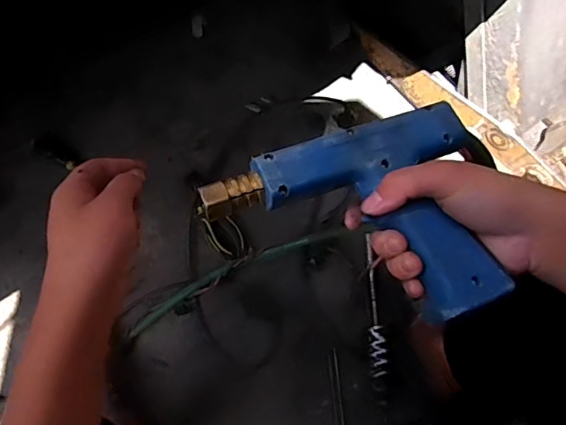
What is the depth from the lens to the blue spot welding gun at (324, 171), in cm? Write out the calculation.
Edges: (202, 209), (466, 130)
Physical size across the line of sight ≈ 19.9 cm
Size in pixels = √((466 - 202)² + (209 - 130)²) = 276 px
Focal length ≈ 460 px
Depth = focal length · physical size / size in pixels = 460 · 19.9 / 276 = 33.2 cm
